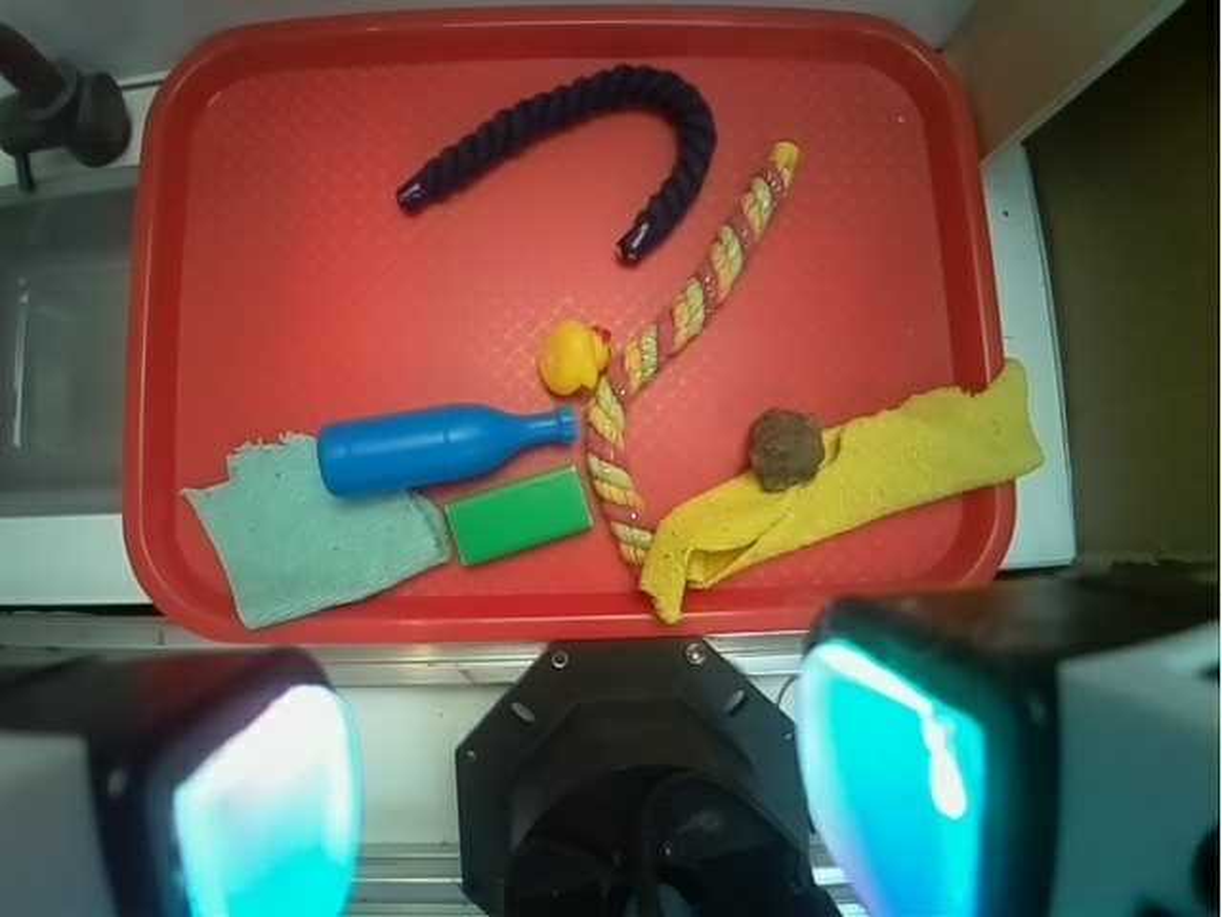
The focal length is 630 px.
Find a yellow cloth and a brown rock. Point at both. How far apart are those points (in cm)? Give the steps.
Yellow cloth: at (862, 480), depth: about 28.6 cm
Brown rock: at (783, 444), depth: about 28.2 cm
Gap across the image: about 4.1 cm
Depth gap = 28.6 - 28.2 = 0.4 cm
Distance = sqrt(gap across the image^2 + depth gap^2) = sqrt(4.1^2 + 0.4^2) = 4.1 cm
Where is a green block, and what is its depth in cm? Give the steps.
Location: (518, 518)
Edge pixels: (454, 536), (585, 496)
Size in the image = sqrt((585 - 454)^2 + (536 - 496)^2) = 137 px
Actual size: about 6.1 cm
Depth = focal length * actual size / size in the image = 630 * 6.1 / 137 = 28.1 cm
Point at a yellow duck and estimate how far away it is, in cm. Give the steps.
Location: (568, 356)
Edge pixels: (554, 395), (588, 326)
Size in the image = sqrt((588 - 554)^2 + (395 - 326)^2) = 77 px
Actual size: about 3.4 cm
Depth = focal length * actual size / size in the image = 630 * 3.4 / 77 = 27.8 cm
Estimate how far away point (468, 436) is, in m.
0.270
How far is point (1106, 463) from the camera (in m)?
0.291
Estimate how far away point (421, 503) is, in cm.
28.3
